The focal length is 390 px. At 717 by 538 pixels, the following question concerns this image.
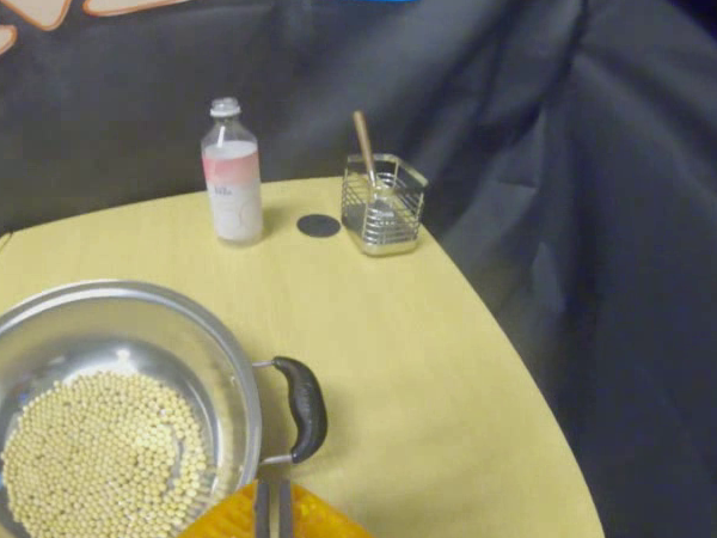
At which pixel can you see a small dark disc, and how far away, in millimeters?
[318, 226], 514 millimeters

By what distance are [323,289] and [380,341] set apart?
9.3 cm

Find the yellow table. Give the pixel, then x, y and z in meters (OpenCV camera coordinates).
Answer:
[463,393], at (0.100, 0.123, 0.326)

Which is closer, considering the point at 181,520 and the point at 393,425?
the point at 181,520

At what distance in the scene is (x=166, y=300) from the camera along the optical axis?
0.883ft

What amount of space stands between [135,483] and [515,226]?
2.645 feet

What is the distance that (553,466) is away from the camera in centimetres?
27.2

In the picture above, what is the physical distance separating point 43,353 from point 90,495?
154mm

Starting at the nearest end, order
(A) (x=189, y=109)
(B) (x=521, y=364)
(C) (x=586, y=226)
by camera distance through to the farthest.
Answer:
(B) (x=521, y=364)
(A) (x=189, y=109)
(C) (x=586, y=226)

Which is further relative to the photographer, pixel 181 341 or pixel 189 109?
pixel 189 109

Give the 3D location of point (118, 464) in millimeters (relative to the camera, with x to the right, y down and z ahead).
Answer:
(-182, 170, 220)

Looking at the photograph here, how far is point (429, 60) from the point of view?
51.7 centimetres

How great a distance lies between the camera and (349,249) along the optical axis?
0.478 m

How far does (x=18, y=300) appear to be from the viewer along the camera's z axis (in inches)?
13.43

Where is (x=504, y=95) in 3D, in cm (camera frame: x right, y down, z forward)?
(28.0, -36.2, 60.0)

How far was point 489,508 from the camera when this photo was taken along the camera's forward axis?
23.8 centimetres

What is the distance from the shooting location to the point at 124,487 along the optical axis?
205 millimetres

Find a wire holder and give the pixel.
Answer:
(382,205)

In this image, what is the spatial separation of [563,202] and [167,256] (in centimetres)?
73.5

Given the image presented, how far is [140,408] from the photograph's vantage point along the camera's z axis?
265 millimetres

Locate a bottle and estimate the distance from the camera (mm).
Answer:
[232,175], 393 mm
